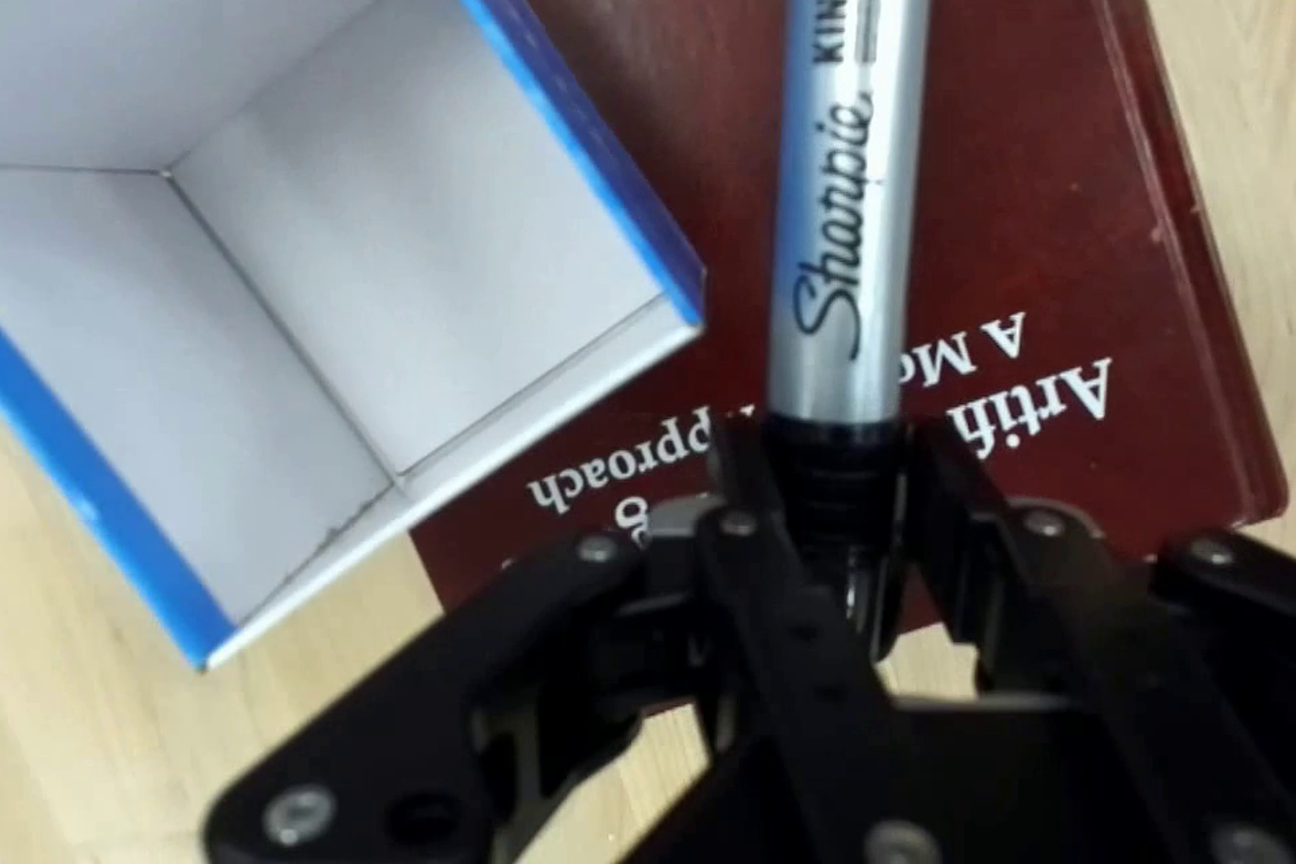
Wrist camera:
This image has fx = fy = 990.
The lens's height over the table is 0.259 m.
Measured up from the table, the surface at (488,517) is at 0.036 m.
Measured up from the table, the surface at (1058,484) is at 0.038 m.
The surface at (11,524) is 0.000 m above the table.
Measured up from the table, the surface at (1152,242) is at 0.039 m.
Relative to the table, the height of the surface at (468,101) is 0.030 m.
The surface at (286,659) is 0.000 m above the table.
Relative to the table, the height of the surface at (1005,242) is 0.038 m.
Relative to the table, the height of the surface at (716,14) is 0.035 m.
